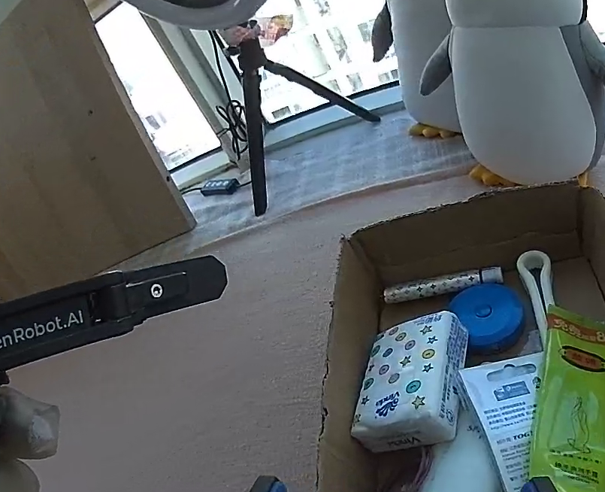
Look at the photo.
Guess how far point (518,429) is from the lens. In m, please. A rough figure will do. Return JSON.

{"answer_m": 0.19}

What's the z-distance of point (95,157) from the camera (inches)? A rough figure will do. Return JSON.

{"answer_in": 23}

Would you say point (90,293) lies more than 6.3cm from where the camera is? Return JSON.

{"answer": true}

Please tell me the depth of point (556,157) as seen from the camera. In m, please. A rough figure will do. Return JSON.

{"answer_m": 0.32}

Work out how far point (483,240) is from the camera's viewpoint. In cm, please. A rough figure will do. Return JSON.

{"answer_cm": 30}

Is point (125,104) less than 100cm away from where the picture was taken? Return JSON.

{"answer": true}

